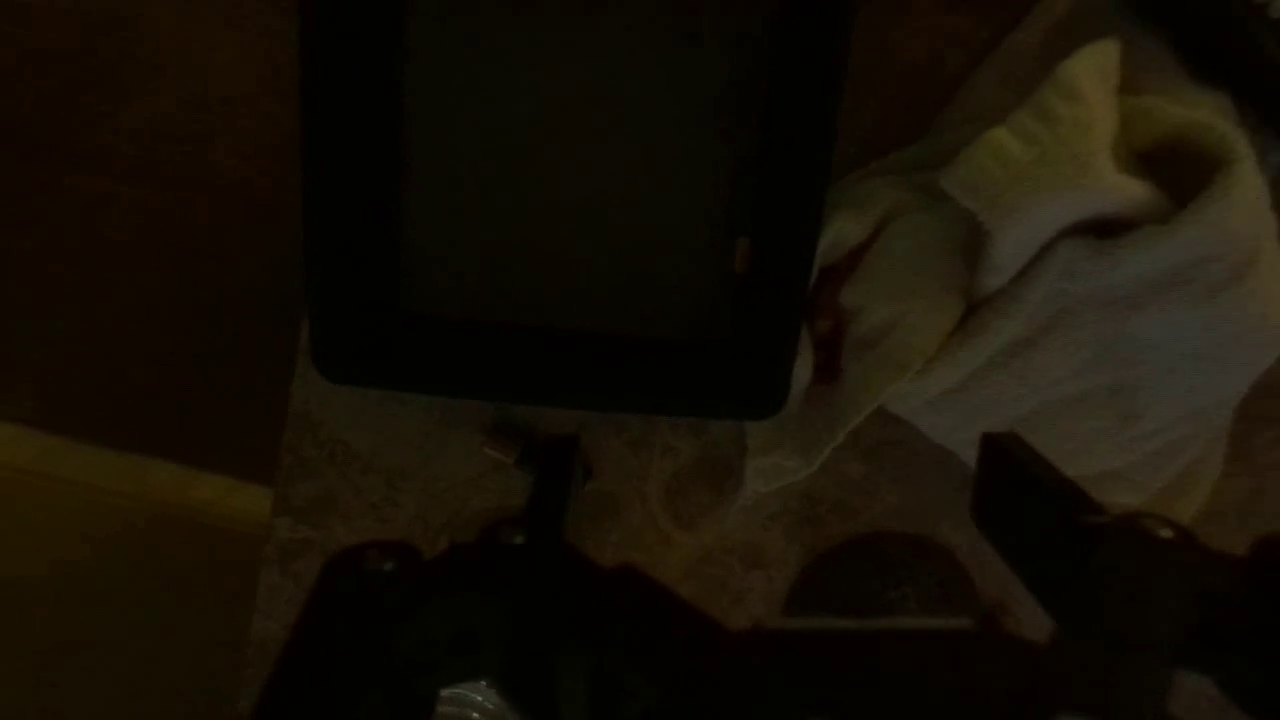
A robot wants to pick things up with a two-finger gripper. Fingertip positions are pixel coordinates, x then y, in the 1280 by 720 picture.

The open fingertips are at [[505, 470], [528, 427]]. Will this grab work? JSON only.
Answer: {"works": true}

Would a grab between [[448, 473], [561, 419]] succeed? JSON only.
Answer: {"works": false, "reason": "slips"}

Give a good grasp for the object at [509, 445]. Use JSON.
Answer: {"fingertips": [[460, 421], [550, 466]]}

